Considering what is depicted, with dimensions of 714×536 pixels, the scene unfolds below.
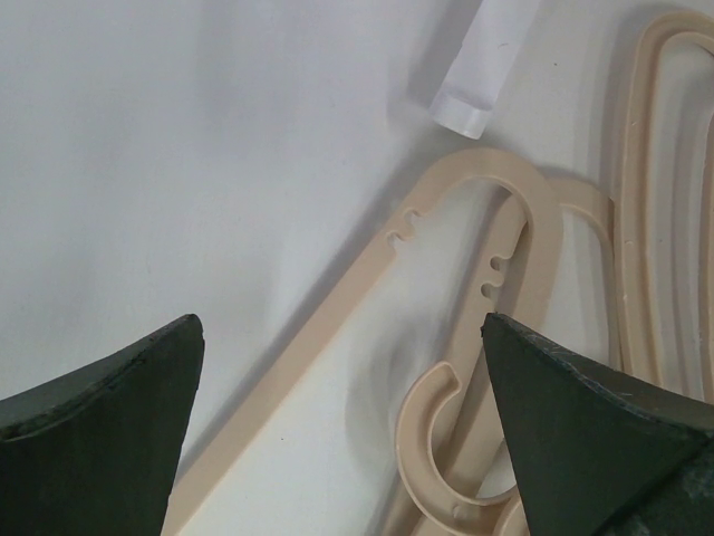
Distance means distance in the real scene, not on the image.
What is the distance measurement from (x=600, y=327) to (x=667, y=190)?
0.086 meters

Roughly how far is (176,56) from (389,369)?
206 millimetres

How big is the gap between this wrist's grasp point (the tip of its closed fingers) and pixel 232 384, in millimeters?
107

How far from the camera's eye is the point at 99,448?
86 mm

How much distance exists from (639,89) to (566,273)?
0.115 meters

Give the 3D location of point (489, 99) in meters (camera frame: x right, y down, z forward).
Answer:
(0.067, -0.086, 0.245)

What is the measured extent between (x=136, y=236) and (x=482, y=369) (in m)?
0.185

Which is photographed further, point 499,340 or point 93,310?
point 93,310

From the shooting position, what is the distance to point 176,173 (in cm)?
25.1

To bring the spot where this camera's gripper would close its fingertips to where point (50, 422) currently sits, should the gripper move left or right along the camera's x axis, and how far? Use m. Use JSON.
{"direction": "left", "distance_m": 0.043}

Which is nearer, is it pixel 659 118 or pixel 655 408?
pixel 655 408

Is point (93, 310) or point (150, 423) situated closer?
point (150, 423)

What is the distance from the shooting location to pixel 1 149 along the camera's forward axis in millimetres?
249

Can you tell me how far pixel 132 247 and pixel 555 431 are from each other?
0.709ft

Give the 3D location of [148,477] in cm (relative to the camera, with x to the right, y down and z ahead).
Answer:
(-4.7, 4.8, 10.7)

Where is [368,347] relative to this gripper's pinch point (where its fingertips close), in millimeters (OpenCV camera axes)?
(10, 21, 89)

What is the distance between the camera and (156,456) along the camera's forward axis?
11.2cm

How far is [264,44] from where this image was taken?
268 millimetres

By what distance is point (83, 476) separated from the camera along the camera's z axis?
0.265 feet

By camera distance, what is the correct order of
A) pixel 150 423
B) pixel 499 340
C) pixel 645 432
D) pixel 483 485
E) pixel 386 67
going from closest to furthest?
pixel 645 432
pixel 150 423
pixel 499 340
pixel 483 485
pixel 386 67

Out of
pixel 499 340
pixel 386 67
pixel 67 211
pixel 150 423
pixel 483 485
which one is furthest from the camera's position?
pixel 386 67

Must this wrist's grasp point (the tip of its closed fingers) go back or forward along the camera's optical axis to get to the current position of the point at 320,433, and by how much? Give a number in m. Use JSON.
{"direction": "forward", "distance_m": 0.080}

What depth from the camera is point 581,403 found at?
0.088 metres

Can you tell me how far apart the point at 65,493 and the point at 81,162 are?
220 mm

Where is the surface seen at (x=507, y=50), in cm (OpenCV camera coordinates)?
(7.9, -11.4, 25.3)

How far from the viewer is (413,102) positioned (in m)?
0.265

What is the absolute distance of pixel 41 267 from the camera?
0.238 metres
